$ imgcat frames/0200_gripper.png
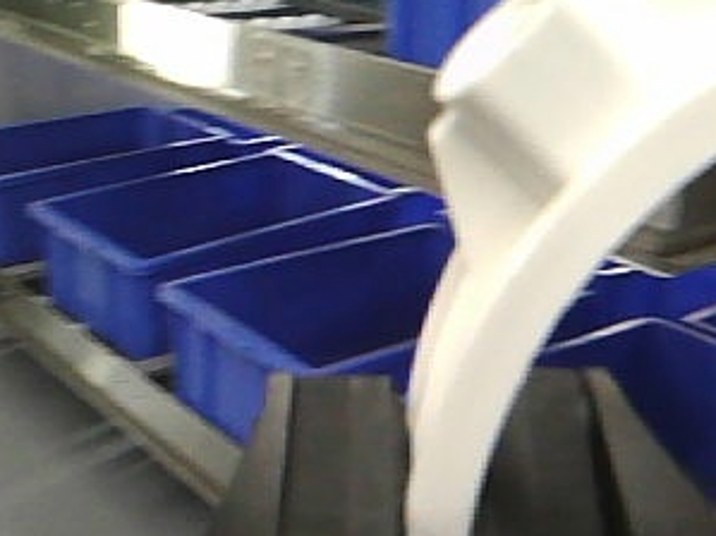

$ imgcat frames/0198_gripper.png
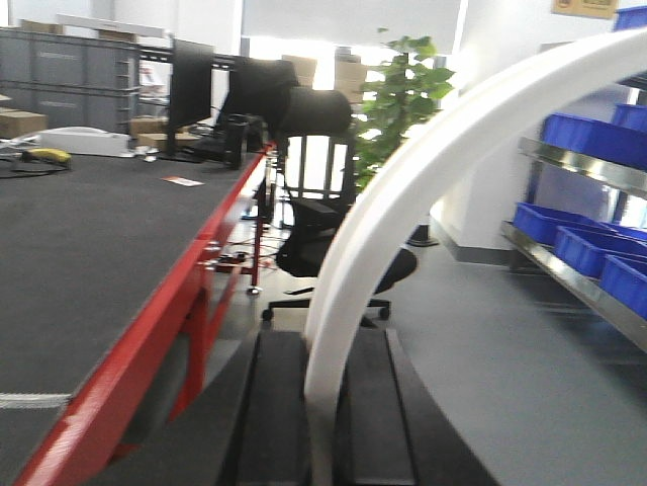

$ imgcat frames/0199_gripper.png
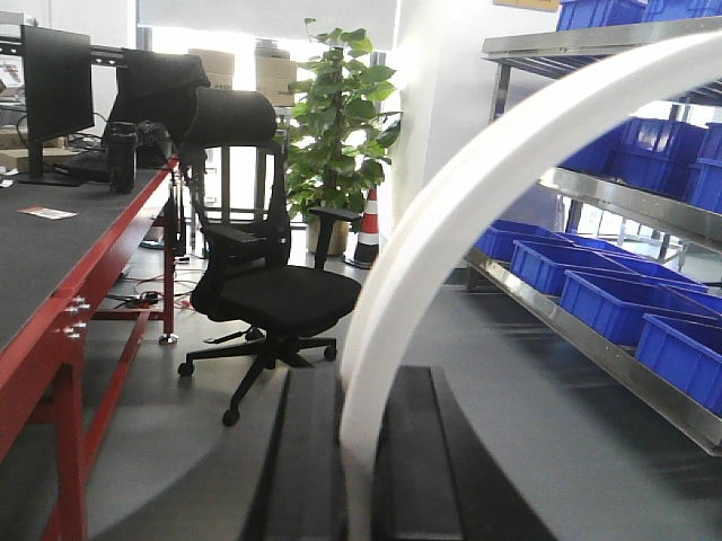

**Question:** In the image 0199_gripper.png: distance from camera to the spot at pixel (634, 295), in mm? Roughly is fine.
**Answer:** ~2266 mm

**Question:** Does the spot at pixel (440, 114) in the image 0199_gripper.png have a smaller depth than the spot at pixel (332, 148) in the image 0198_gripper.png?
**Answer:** nope

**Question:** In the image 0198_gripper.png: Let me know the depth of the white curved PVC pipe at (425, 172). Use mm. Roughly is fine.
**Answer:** ~84 mm

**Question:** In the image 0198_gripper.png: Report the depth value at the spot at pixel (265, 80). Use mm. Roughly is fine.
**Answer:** ~2546 mm

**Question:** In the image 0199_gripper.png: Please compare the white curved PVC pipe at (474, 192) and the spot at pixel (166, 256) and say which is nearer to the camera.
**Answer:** the white curved PVC pipe at (474, 192)

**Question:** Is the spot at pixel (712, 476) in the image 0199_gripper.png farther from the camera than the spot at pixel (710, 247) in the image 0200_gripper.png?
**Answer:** yep

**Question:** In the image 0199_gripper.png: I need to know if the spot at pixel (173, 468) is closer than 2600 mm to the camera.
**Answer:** yep

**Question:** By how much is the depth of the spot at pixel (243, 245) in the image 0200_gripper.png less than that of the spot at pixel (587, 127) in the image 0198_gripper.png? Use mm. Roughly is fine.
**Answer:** 486 mm

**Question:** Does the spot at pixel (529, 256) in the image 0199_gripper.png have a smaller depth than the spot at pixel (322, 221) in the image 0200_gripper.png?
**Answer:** nope

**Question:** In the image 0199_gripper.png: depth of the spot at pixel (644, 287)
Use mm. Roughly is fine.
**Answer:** ~2265 mm

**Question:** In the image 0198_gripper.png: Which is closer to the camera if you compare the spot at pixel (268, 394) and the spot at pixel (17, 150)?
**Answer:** the spot at pixel (268, 394)

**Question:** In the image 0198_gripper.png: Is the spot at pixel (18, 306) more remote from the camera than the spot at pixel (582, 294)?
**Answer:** nope

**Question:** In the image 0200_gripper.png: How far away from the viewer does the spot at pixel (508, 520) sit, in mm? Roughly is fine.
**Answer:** ~94 mm

